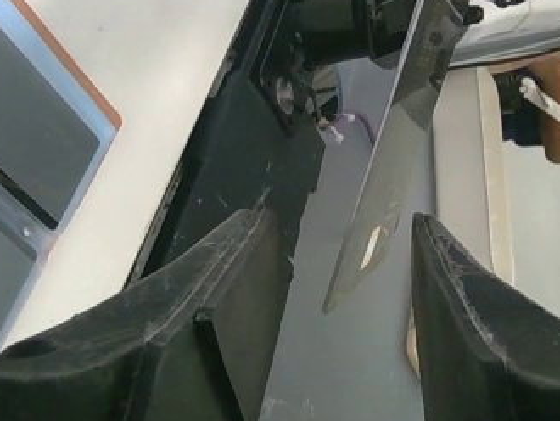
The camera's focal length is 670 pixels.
Is point (x=445, y=353) more remote from the camera than point (x=314, y=224)? Answer in JSON. -> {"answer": false}
Which one's nearer, point (x=50, y=187) or point (x=492, y=294)? Answer in JSON. -> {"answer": "point (x=492, y=294)"}
Distance between point (x=494, y=95) and point (x=61, y=94) please
Answer in cm. Answer in JSON. -> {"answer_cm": 80.3}
Which one is more in the foreground, point (x=426, y=286) or point (x=494, y=95)? Answer in JSON. -> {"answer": "point (x=426, y=286)"}
the depth at point (x=61, y=94), in cm? Answer in JSON. -> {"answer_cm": 31.3}
